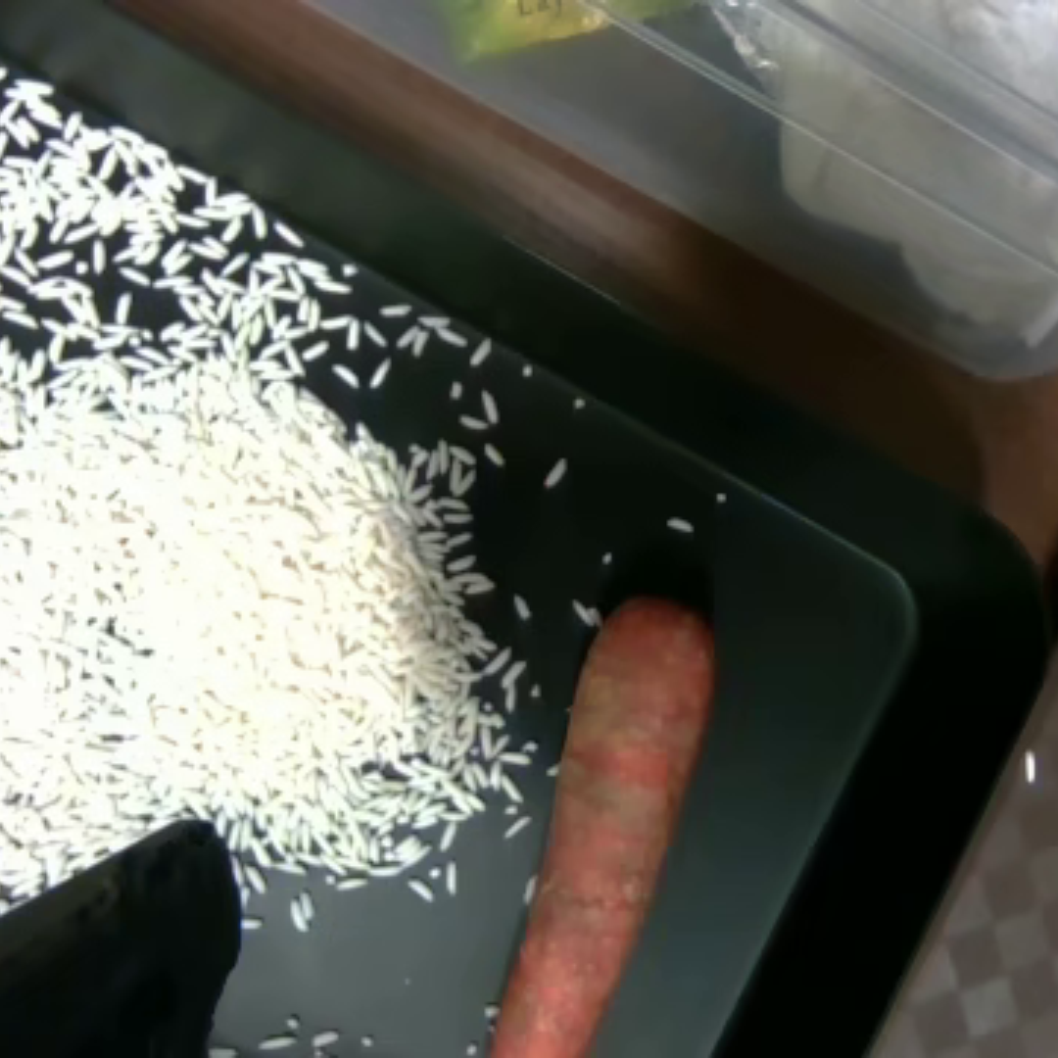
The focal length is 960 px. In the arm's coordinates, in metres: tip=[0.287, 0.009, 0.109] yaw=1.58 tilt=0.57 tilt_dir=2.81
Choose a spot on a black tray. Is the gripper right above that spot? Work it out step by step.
Black tray: at (847, 568)
Spot straight below the gripper: (566, 737)
Offset right in the image ≈ 0.066 m
Offset up in the image ≈ 0.035 m
Image right, in the arm's axes = (cos(yaw), sin(yaw)) = (cos(1.58), sin(1.58)) = (-0.009, 1.000)
Image up, in the arm's axes = (-sin(yaw), cos(yaw)) = (-1.000, -0.009)
Move = offset right · image right + offset up · image up = 0.066 · (-0.009, 1.000) + 0.035 · (-1.000, -0.009) = (-0.036, 0.066) m
Goal = tip + move = (0.287, 0.009) + (-0.036, 0.066) = (0.251, 0.075) m
Distance to move = √((-0.036)² + 0.066²) = 0.075 m
Lined up (within 0.02 m)? 0.075 ≥ 0.02, so no
